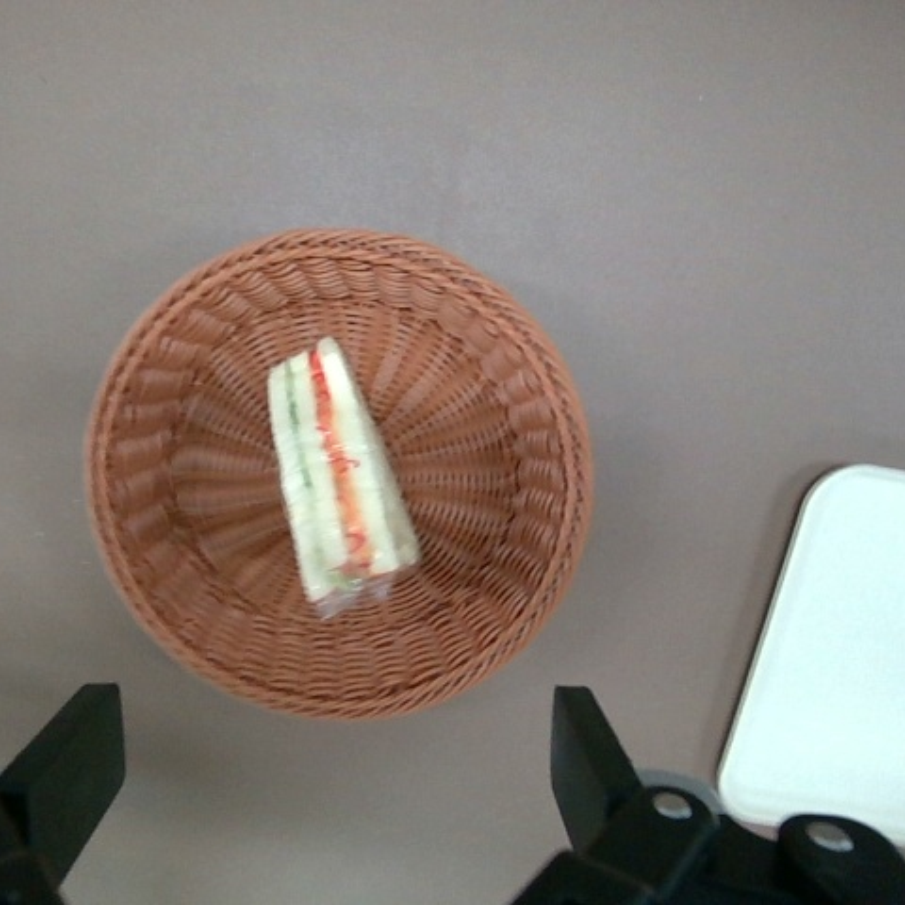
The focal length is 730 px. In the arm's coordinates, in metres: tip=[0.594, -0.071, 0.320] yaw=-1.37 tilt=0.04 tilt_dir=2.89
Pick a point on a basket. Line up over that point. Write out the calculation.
Basket: pixel (168, 547)
Spot straight below the gripper: (377, 481)
Error right in the image ≈ -0.136 m
Error up in the image ≈ -0.059 m
Image right, in the arm's axes = (cos(yaw), sin(yaw)) = (cos(-1.37), sin(-1.37)) = (0.199, -0.980)
Image up, in the arm's axes = (-sin(yaw), cos(yaw)) = (0.980, 0.199)
Move = error right * image right + error up * image up = -0.136 * (0.199, -0.980) + (-0.059) * (0.980, 0.199) = (-0.085, 0.122) m
Target = tip + move = (0.594, -0.071) + (-0.085, 0.122) = (0.509, 0.051) m
Distance to move = sqrt((-0.085)^2 + 0.122^2) = 0.149 m
Lined up before the move (within 0.02 m)? 0.149 >= 0.02, so no
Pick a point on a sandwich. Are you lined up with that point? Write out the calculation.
Sandwich: pixel (336, 481)
Spot straight below the gripper: (377, 481)
Error right in the image ≈ -0.021 m
Error up in the image ≈ 0.000 m
Image right, in the arm's axes = (cos(yaw), sin(yaw)) = (cos(-1.37), sin(-1.37)) = (0.199, -0.980)
Image up, in the arm's axes = (-sin(yaw), cos(yaw)) = (0.980, 0.199)
Move = error right * image right + error up * image up = -0.021 * (0.199, -0.980) + 0.000 * (0.980, 0.199) = (-0.004, 0.021) m
Target = tip + move = (0.594, -0.071) + (-0.004, 0.021) = (0.590, -0.050) m
Distance to move = sqrt((-0.004)^2 + 0.021^2) = 0.021 m
Lined up (within 0.02 m)? 0.021 >= 0.02, so no
